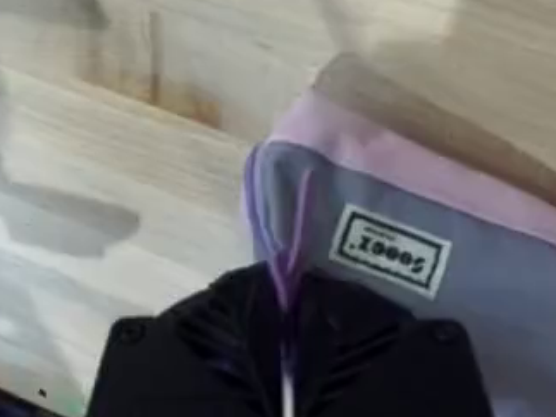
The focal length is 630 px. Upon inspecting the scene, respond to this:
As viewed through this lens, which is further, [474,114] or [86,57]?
[86,57]

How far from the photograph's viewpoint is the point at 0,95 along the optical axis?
33.7 centimetres

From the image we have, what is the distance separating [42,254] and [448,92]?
10.40 inches

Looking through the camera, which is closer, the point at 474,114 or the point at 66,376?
the point at 474,114

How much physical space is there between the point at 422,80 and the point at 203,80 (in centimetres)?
9.9

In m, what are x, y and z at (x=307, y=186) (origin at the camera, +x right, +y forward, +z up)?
(0.010, 0.214, 0.007)

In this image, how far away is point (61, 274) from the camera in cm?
39.6

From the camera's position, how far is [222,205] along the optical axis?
326 mm

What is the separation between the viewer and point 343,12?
0.840 feet

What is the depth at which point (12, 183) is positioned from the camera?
14.50 inches

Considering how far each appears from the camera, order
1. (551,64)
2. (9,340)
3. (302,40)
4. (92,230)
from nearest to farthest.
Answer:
(551,64) < (302,40) < (92,230) < (9,340)

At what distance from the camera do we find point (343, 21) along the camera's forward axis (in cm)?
25.8

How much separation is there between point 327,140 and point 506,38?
0.270 feet

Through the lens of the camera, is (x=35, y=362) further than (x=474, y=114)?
Yes

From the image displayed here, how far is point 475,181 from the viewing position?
0.228 metres

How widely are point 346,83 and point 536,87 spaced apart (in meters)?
0.075

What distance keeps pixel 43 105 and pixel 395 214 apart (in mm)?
205

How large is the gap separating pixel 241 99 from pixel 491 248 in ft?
0.433

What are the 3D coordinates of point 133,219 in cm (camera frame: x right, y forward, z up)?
(-8.0, 35.1, -0.6)

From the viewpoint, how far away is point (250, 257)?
33.8 cm

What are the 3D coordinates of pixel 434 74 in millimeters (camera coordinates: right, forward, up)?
(63, 257, 54)

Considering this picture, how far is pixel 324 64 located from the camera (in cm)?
27.0

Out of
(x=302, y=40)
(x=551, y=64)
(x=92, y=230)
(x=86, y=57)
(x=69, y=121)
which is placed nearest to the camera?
(x=551, y=64)
